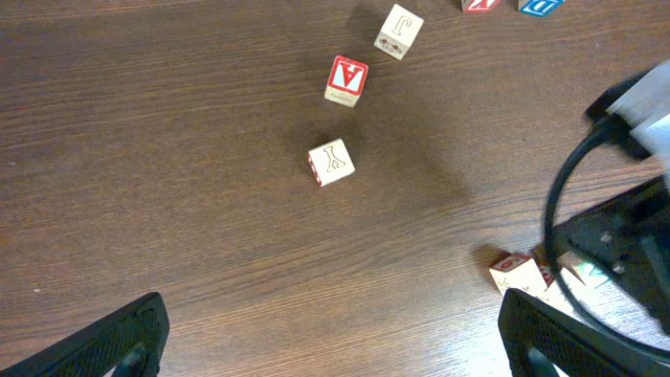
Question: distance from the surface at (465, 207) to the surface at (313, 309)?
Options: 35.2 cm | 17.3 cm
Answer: 17.3 cm

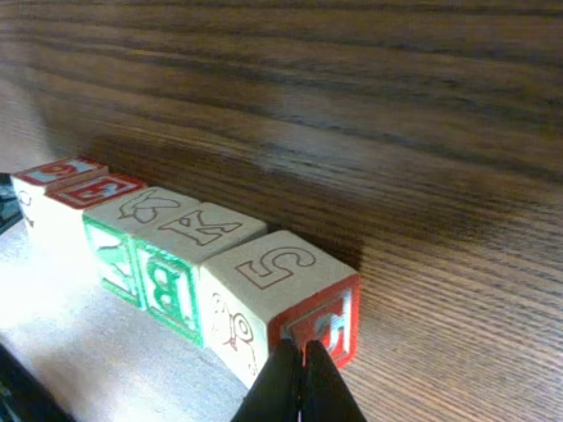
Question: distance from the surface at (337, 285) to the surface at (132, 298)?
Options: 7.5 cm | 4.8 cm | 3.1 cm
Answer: 7.5 cm

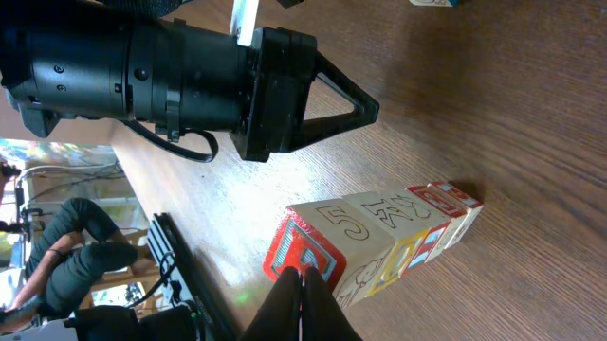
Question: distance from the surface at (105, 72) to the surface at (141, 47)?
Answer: 2.1 cm.

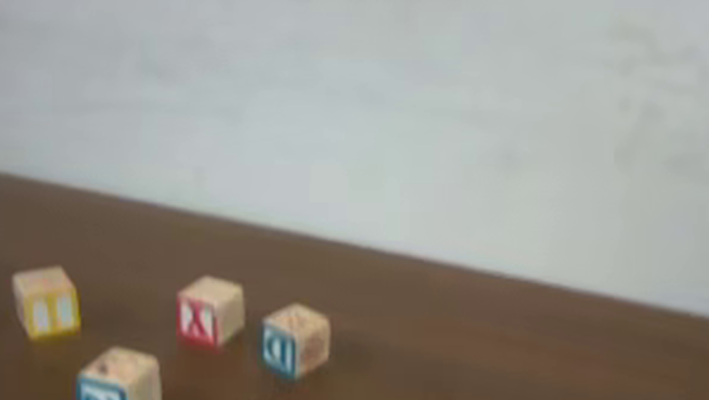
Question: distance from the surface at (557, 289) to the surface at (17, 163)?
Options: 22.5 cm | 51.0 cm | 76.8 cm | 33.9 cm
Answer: 51.0 cm

